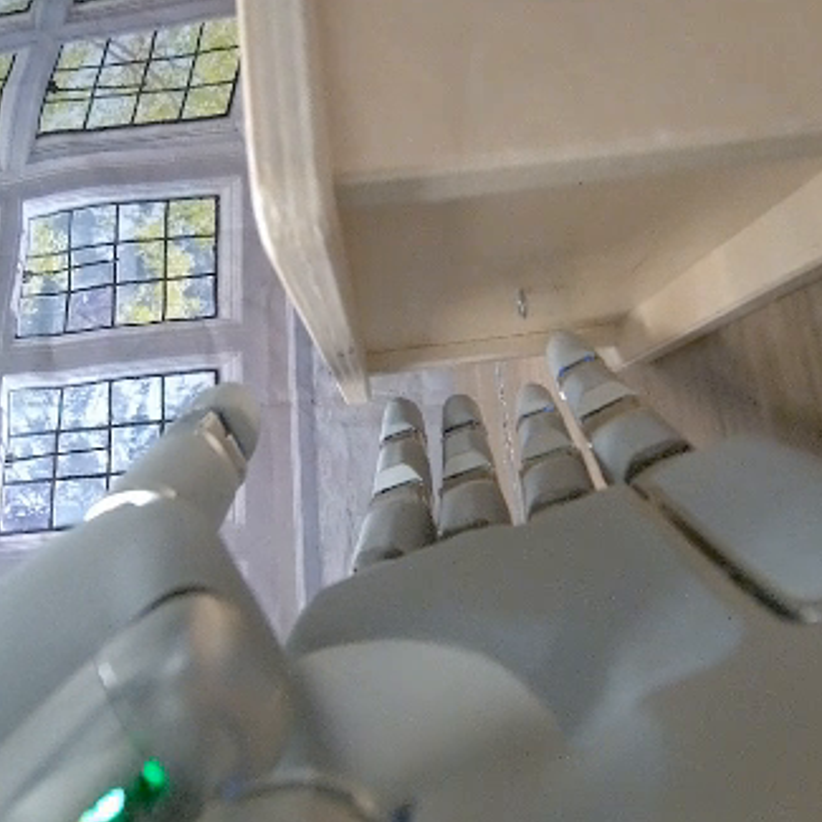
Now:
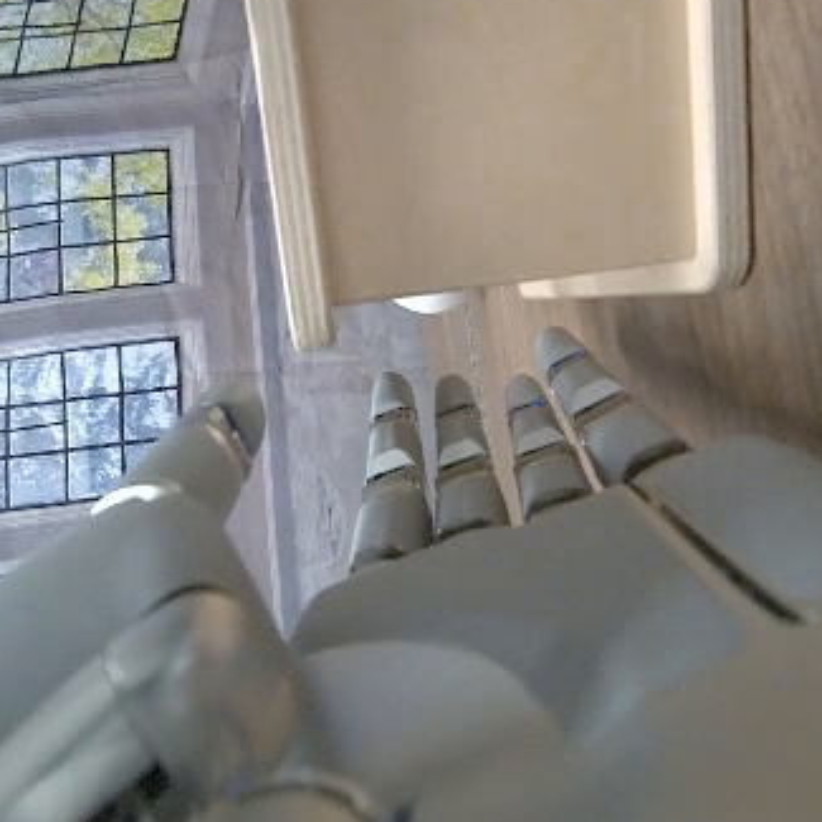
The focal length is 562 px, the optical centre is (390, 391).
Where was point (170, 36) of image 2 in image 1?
[224, 95]
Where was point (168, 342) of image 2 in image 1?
[208, 373]
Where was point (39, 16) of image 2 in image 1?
[108, 78]
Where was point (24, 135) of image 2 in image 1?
[88, 183]
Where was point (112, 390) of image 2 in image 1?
[154, 418]
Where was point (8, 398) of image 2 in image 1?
[59, 423]
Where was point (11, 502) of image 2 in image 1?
[54, 522]
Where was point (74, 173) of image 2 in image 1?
[131, 217]
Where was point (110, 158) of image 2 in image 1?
[164, 203]
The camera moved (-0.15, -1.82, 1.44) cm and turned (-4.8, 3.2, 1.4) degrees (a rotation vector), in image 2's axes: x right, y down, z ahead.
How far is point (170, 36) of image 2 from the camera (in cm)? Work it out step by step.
In image 1: (224, 95)
Lens distortion: small, but non-square pixels can throw off triangulation
Depth ≈ 75.3 cm
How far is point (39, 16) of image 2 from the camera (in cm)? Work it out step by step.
In image 1: (108, 78)
Lens distortion: small, but non-square pixels can throw off triangulation
Depth ≈ 76.2 cm
